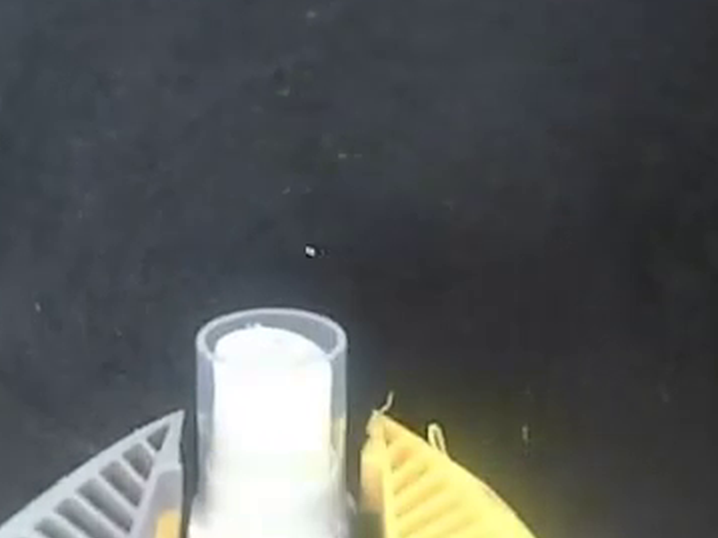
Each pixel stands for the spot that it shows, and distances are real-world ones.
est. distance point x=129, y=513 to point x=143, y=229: 4 cm.
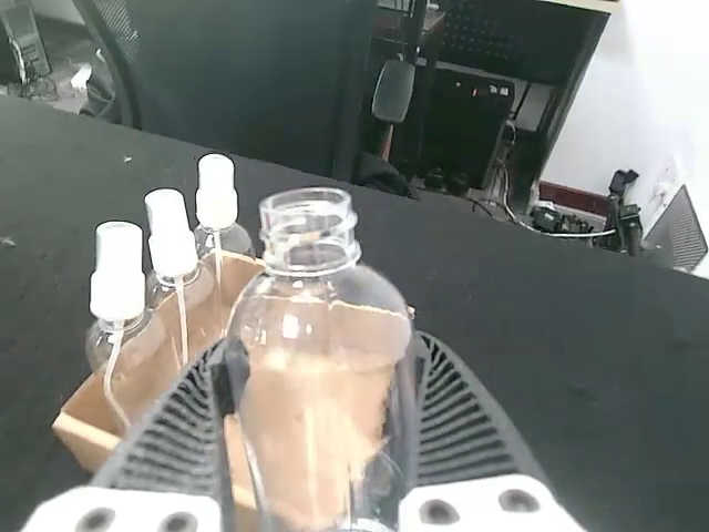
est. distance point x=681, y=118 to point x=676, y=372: 105 cm.
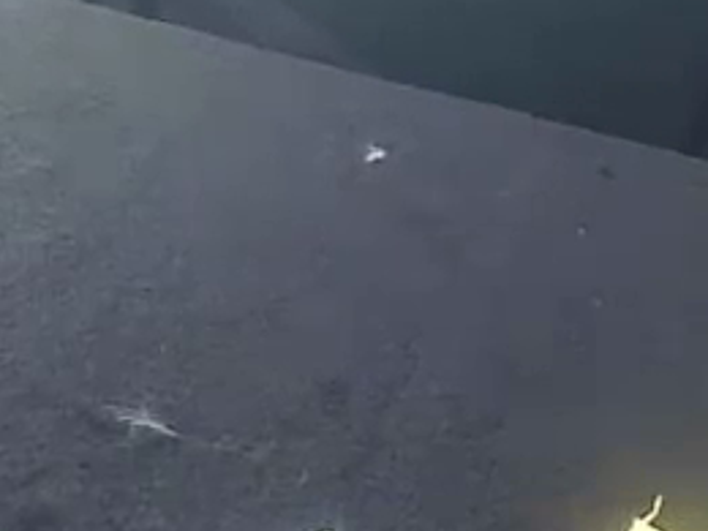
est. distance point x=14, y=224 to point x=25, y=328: 5 cm.
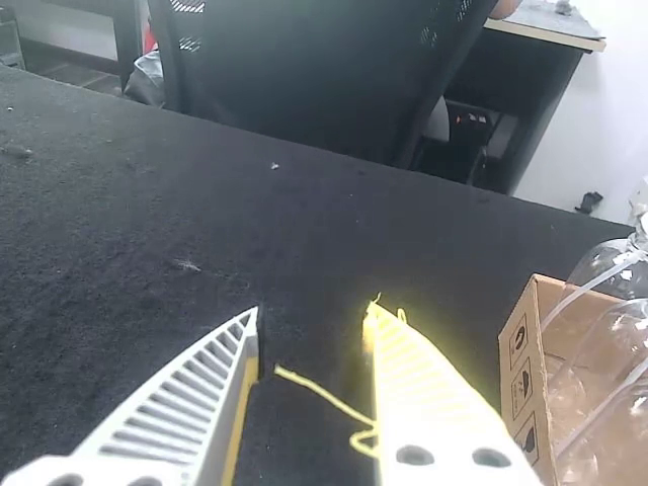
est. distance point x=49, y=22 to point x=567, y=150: 215 cm.
